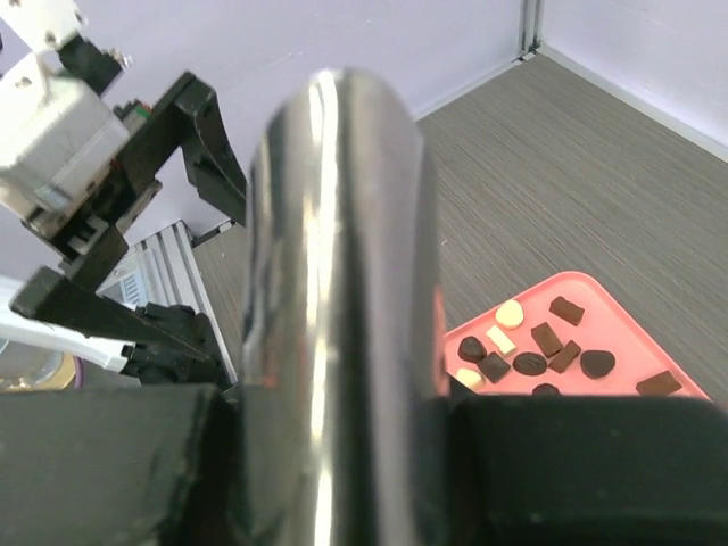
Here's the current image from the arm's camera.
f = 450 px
does the point at (122, 93) sit closer to the lens than the point at (529, 375) does
A. Yes
B. No
=> B. No
does the point at (77, 291) sit closer to the lens than the point at (80, 464) does
A. No
B. Yes
=> A. No
does the point at (543, 182) sit closer to the lens than the point at (138, 18) does
A. No
B. Yes
=> A. No
Along the viewing direction, how far away is the point at (514, 48)?
A. 55.2 inches
B. 33.0 inches
=> B. 33.0 inches
